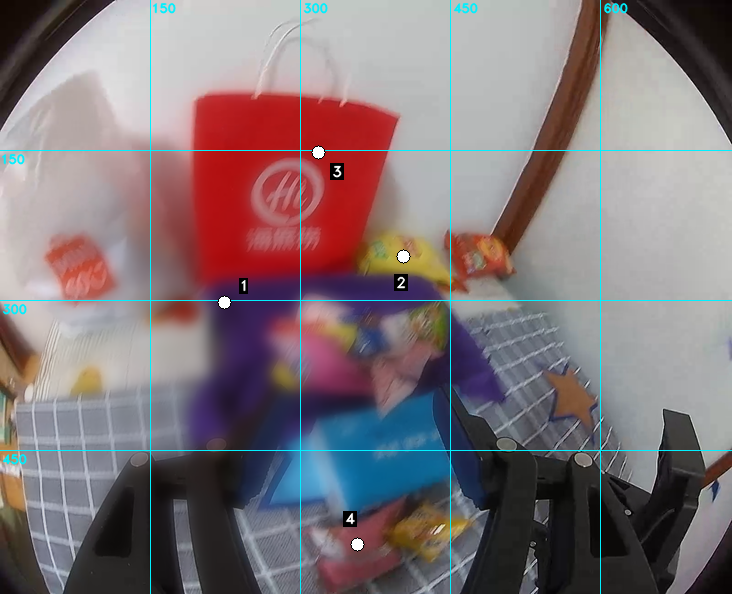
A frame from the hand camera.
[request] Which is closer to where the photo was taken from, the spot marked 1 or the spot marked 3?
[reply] The spot marked 3.
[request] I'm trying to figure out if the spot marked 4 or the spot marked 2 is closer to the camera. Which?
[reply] The spot marked 4.
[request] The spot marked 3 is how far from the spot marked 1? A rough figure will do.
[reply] 21 cm.
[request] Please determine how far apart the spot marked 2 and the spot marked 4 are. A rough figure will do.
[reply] 43 cm.
